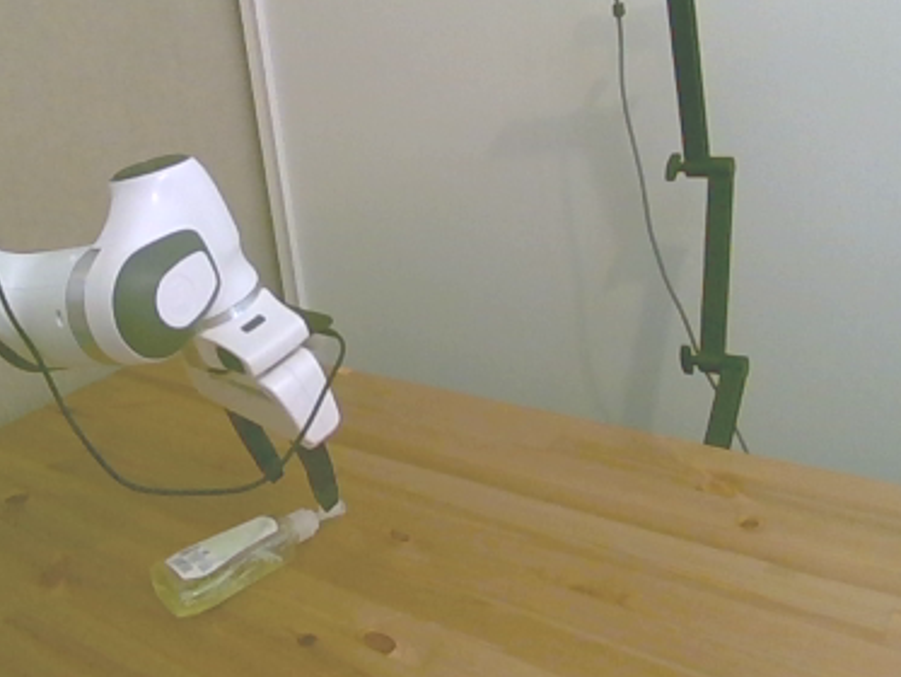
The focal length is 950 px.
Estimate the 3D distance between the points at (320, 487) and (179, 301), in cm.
24.4
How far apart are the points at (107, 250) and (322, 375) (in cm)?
20.2
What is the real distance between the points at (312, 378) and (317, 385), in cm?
0.7
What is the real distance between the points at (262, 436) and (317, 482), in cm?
9.6
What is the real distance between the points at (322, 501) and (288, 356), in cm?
16.4
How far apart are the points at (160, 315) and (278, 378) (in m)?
0.123
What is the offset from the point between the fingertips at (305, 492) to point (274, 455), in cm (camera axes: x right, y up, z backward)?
-3.1, 2.9, -2.3
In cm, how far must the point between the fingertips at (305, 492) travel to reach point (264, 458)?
5.2
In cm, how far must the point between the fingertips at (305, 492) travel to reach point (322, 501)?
5.4
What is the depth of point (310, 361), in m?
0.774
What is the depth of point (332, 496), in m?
0.853
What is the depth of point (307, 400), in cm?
76.7
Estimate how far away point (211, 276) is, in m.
0.736
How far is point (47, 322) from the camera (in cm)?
71.6
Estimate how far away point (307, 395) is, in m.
0.767
